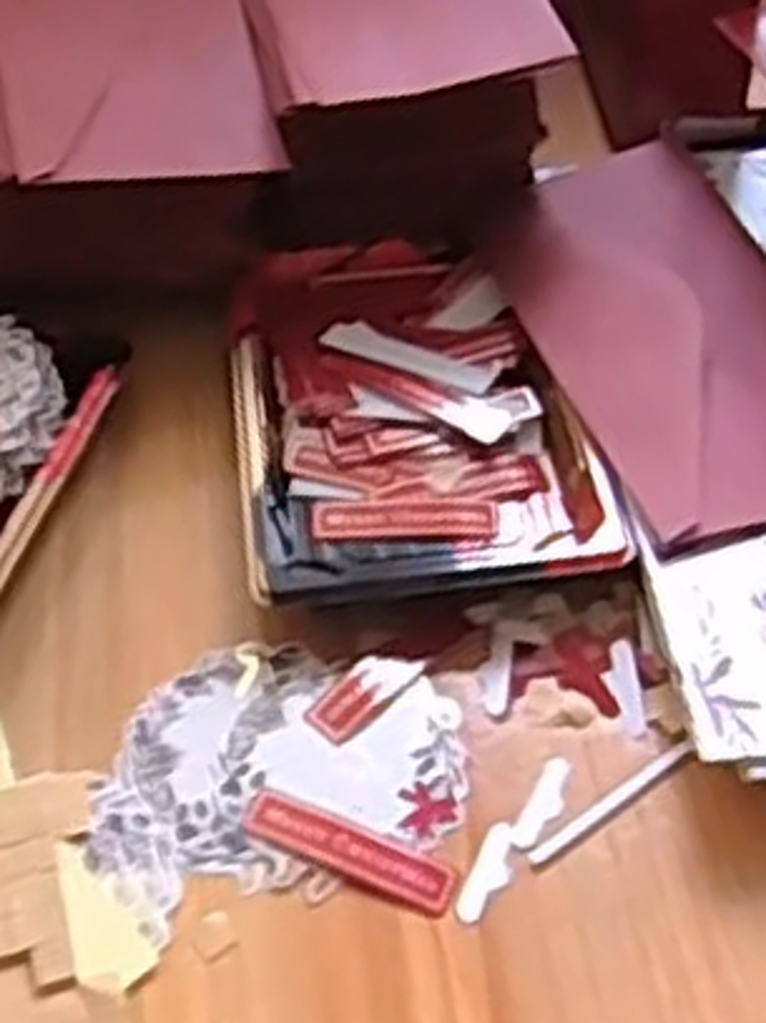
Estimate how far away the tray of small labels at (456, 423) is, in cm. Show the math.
Endpoints: (242, 515), (626, 515)
Real size ≈ 12.8 cm
Size in the image = 626 - 242 = 384 px
Focal length ≈ 1660 px
Depth = focal length × real size / size in the image = 1660 × 12.8 / 384 = 55.3 cm
